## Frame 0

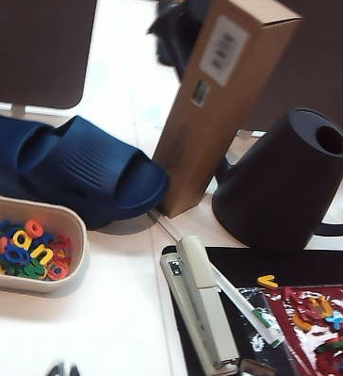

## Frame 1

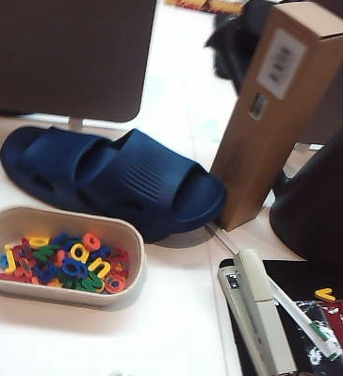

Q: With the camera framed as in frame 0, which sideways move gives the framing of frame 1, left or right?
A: left
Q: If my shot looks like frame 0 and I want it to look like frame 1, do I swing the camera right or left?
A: left
